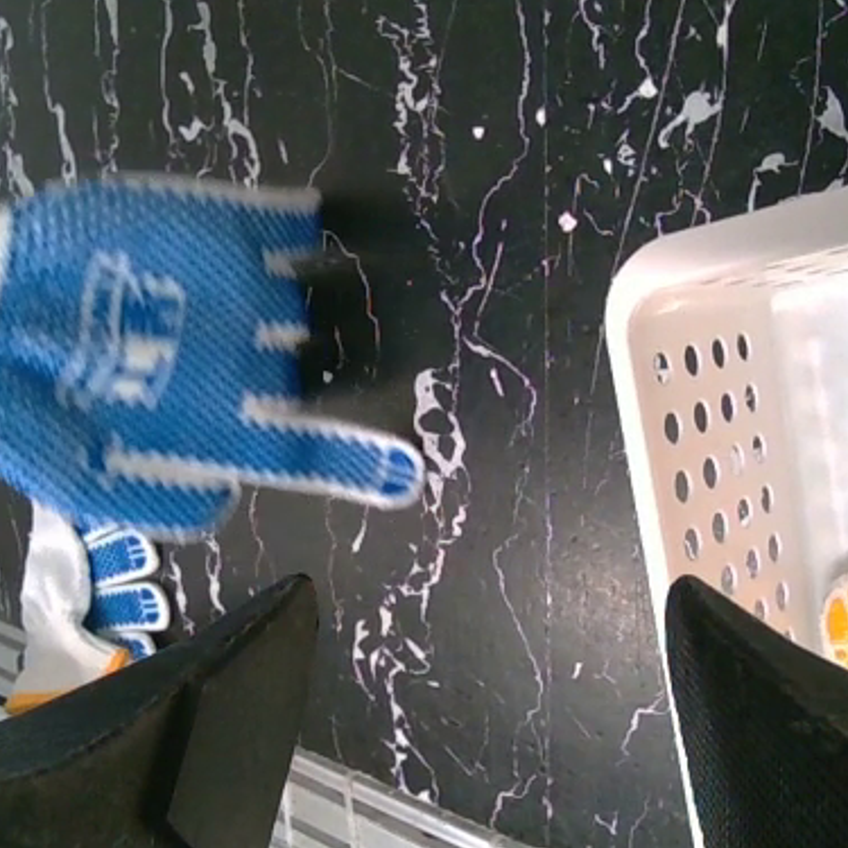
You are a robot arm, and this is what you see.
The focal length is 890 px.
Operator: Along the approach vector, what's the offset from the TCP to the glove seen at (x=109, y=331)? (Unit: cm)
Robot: 14.1 cm.
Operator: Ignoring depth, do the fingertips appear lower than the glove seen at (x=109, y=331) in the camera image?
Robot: Yes.
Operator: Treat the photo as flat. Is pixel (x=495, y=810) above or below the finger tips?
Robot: Below.
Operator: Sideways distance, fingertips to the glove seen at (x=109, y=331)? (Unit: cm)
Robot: 12.7 cm left.
